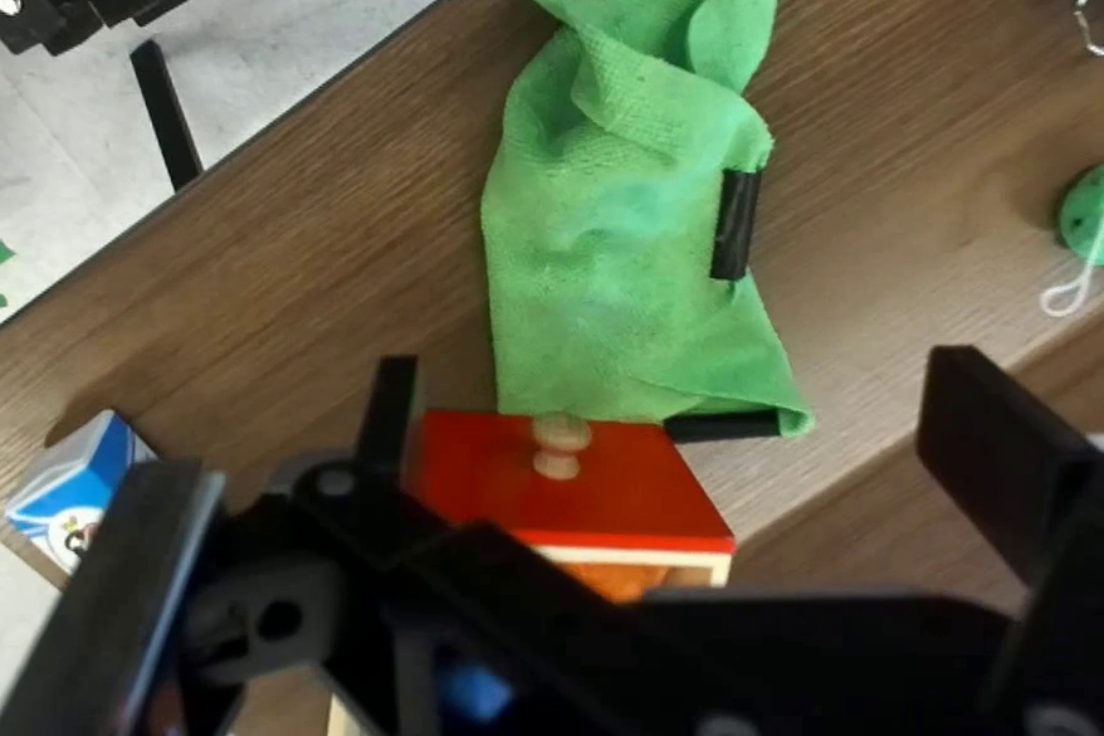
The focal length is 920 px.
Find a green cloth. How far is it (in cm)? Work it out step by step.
Location: (628, 233)
Edges: (485, 183), (765, 167)
Size in pixels = sqrt((765 - 485)**2 + (183 - 167)**2) = 280 px
True size ~ 10.4 cm
Depth = focal length * true size / size in pixels = 920 * 10.4 / 280 = 34.2 cm
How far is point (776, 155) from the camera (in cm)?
36.3
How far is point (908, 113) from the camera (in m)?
0.362
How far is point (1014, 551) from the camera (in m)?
0.133
